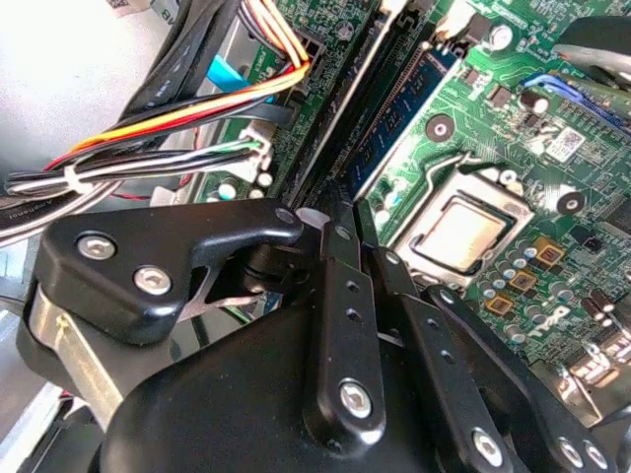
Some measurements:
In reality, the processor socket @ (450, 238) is 0.057 m wide.
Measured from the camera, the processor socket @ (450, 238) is 0.187 m away.
